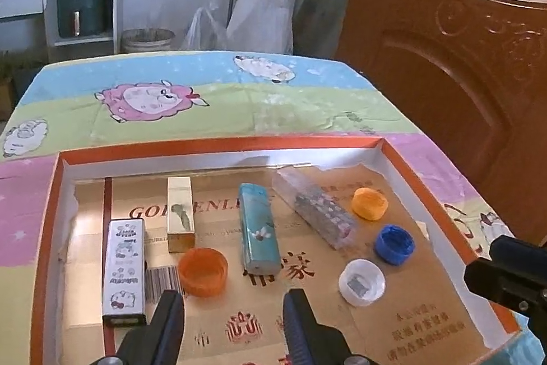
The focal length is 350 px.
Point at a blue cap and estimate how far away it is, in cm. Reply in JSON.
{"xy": [393, 244], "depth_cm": 24.3}
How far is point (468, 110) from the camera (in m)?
0.571
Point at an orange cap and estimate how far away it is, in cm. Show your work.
Location: (200, 267)
Endpoints: (177, 272), (227, 272)
Size in pixels = 227 - 177 = 50 px
Real size: about 3.0 cm
Distance from the camera = focal length * real size / size in pixels = 350 * 3.0 / 50 = 21.0 cm
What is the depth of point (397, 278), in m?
0.231
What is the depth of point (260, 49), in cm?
132.7
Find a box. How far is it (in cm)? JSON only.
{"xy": [125, 262], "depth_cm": 20.1}
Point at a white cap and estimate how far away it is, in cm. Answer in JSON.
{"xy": [362, 282], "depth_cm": 21.4}
